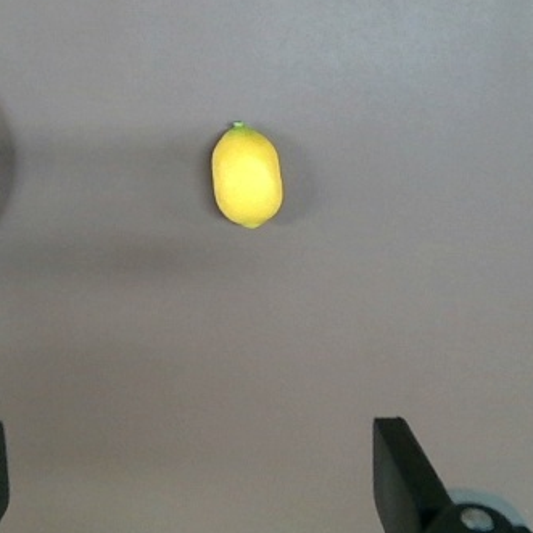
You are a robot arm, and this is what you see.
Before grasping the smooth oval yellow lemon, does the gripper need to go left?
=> no
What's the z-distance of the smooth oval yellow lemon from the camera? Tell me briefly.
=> Close to 0.513 m.
